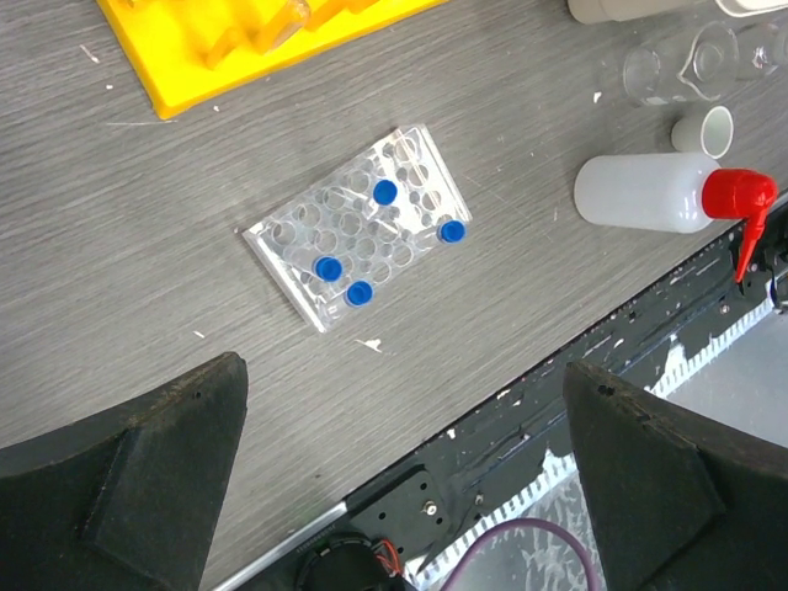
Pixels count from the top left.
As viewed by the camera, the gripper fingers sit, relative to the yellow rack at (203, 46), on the right.
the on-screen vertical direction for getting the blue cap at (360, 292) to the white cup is up
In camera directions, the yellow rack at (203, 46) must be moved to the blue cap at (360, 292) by 0.09 m to the right, 0.14 m down and 0.00 m forward.
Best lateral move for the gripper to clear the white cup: left.
